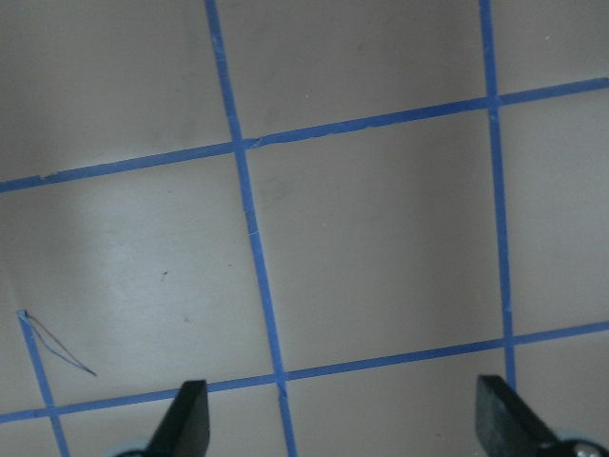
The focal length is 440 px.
d(the surface at (98, 437), the surface at (287, 322)) (centimeters) = 24
d(the surface at (300, 289), the surface at (88, 433)) (centimeters) = 28
d(the surface at (227, 442), the surface at (195, 76)) (centimeters) = 38
the surface at (227, 442) or the surface at (425, 46) farther away = surface at (227, 442)
camera range to the surface at (88, 433) (centimeters) = 47
the surface at (98, 437) distance to camera (centimeters) = 47
